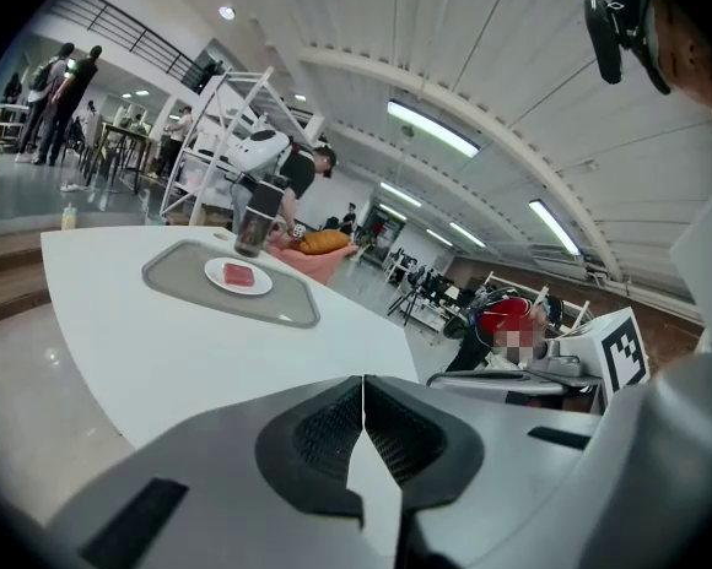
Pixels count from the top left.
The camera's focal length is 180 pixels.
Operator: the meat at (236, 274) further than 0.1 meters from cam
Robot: yes
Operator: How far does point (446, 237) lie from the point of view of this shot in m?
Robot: 4.37 meters
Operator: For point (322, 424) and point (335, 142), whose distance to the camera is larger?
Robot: point (335, 142)
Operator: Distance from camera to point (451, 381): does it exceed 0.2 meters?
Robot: no
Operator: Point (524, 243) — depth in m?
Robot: 3.13 meters
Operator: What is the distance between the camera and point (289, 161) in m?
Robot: 1.19 meters
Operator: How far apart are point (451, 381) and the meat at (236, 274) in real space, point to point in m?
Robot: 0.38 meters
